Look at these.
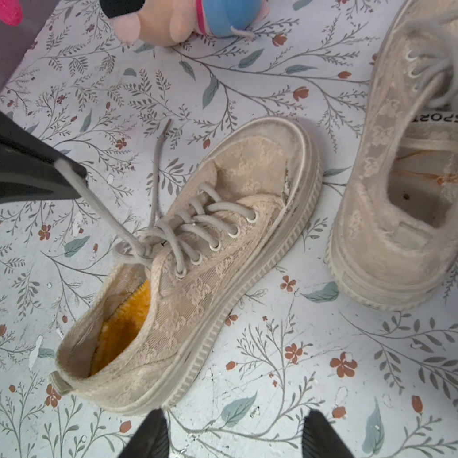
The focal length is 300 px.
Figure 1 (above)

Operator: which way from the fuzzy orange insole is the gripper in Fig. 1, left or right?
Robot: right
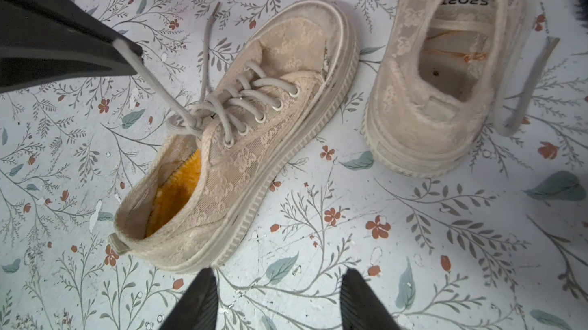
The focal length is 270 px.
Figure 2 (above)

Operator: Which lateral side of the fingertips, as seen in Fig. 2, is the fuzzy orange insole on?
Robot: left
